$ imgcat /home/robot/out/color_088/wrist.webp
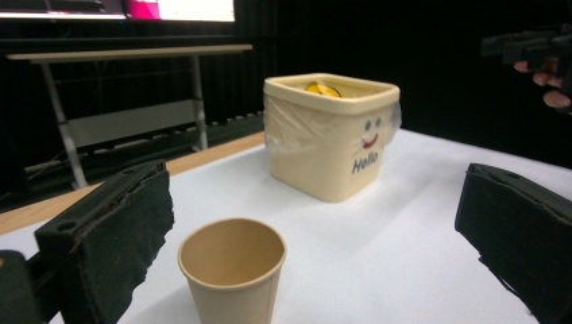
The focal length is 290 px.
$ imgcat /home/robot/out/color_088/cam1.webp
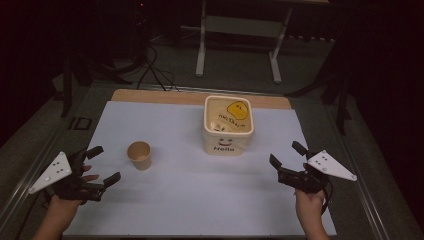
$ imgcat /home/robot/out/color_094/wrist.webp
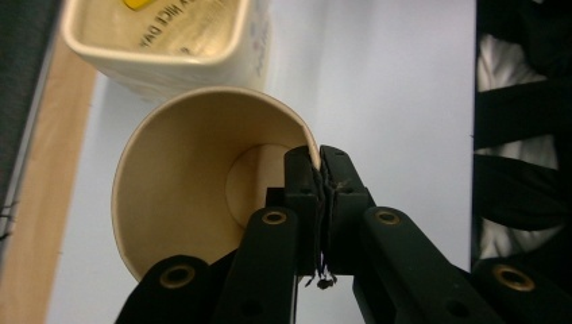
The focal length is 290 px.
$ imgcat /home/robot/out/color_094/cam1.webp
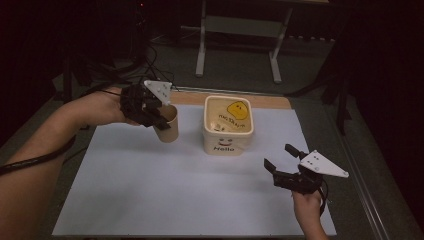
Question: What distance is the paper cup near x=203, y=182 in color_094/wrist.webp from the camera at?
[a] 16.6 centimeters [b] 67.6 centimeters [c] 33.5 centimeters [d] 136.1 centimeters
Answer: [a]

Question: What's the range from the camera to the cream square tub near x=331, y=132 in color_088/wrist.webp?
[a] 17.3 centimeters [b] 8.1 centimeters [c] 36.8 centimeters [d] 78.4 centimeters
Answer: [c]

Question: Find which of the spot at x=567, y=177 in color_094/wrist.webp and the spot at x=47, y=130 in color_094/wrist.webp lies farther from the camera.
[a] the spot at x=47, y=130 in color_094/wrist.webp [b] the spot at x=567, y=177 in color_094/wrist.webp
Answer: [a]

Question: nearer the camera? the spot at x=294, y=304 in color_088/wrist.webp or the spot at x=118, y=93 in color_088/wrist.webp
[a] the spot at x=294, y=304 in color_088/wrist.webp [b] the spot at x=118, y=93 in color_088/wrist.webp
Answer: [a]

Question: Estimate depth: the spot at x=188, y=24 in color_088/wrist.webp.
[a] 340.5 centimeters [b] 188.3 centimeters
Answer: [b]

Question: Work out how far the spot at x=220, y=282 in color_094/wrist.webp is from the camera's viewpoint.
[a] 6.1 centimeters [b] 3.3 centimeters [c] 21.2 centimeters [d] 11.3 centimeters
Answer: [a]

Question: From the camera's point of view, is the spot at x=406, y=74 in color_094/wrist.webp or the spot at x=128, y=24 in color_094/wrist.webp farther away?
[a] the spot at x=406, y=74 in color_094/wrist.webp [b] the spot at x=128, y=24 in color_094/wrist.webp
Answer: [a]

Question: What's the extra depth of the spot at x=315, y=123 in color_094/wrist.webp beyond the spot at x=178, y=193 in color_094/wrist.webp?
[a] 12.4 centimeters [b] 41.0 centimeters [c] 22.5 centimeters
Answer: [c]

